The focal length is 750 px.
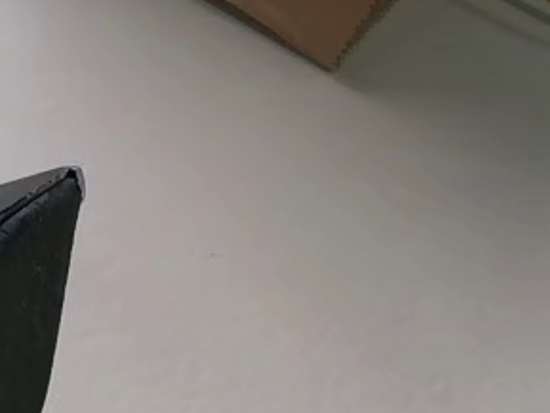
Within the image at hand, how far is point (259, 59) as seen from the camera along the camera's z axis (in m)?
0.207

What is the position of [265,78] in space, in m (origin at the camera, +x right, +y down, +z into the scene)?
(-0.003, -0.035, 0.203)

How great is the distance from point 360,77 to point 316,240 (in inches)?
2.13

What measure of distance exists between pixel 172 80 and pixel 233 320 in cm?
7.0

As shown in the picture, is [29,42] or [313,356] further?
[29,42]

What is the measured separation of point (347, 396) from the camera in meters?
0.162

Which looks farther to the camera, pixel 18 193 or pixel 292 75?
pixel 292 75

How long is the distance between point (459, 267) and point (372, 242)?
22 mm

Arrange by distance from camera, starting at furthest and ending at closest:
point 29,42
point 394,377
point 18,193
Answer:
point 29,42 → point 394,377 → point 18,193

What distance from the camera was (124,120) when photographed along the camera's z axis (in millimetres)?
192

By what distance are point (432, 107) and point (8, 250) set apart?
15.0cm

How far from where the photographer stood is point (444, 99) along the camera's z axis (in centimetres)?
20.6

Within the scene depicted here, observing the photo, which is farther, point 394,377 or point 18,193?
point 394,377

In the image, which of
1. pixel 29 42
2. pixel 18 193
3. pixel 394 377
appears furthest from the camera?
pixel 29 42

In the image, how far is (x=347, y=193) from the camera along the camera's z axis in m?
0.188

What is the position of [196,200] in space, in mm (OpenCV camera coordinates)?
(-19, -2, 182)

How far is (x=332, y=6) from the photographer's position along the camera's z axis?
0.201 metres

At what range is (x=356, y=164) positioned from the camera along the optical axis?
0.631 ft

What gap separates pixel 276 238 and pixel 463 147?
0.058m

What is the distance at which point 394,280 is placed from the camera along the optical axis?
0.177 meters

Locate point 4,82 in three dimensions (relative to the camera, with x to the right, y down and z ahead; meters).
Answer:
(-0.071, -0.033, 0.194)

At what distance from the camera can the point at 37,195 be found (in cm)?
8.9

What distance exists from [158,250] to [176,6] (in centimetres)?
7.9
